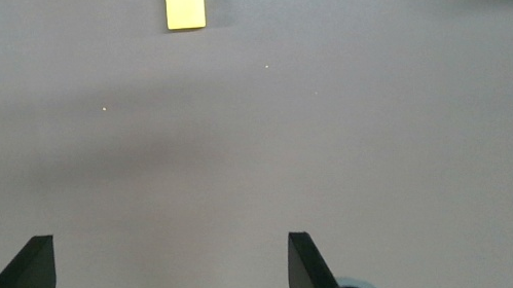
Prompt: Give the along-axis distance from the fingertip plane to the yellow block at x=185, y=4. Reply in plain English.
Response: The axial distance from the jaws to the yellow block at x=185, y=4 is 37.7 centimetres.

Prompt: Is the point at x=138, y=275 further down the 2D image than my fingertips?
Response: Yes.

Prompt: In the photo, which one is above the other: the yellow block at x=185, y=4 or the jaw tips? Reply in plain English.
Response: The yellow block at x=185, y=4 appears above the jaw tips in the photo.

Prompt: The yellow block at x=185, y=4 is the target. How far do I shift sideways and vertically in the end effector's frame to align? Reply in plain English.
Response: The in-plane displacement from the gripper axis to the yellow block at x=185, y=4 amounts to 0.2 centimetres left and 13.7 centimetres up.

